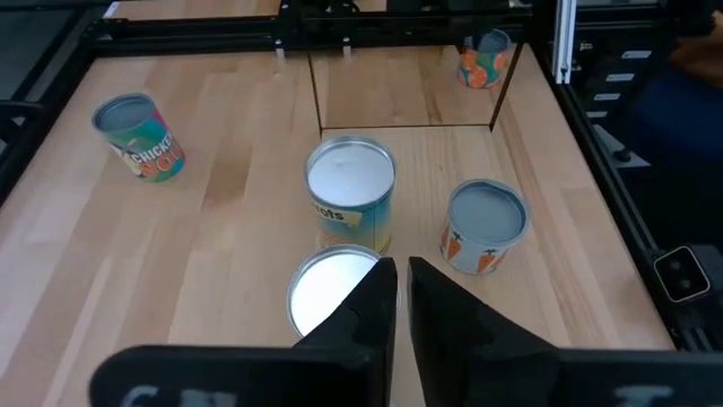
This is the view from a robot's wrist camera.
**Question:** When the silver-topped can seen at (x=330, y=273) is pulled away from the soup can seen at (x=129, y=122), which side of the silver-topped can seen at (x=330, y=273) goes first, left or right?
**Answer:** Right.

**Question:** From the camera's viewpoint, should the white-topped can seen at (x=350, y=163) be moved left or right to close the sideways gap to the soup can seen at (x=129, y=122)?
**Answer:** Left.

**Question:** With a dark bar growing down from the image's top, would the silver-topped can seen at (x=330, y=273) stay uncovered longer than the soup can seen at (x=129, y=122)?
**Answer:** Yes.

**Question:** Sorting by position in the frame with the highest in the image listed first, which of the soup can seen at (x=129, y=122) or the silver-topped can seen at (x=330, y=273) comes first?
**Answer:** The soup can.

